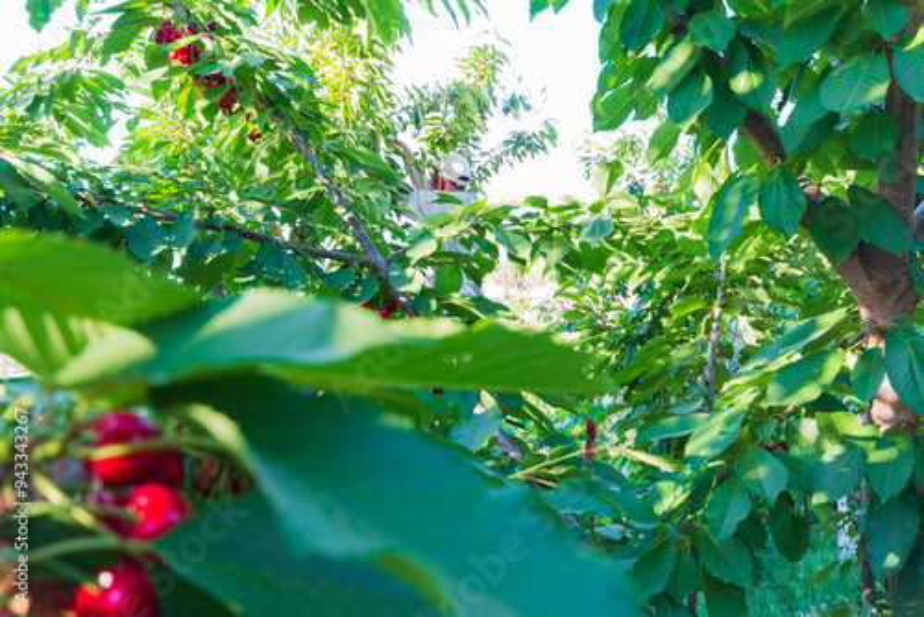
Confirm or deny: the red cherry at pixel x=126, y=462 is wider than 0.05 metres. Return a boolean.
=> false
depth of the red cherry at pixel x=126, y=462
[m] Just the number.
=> 0.230
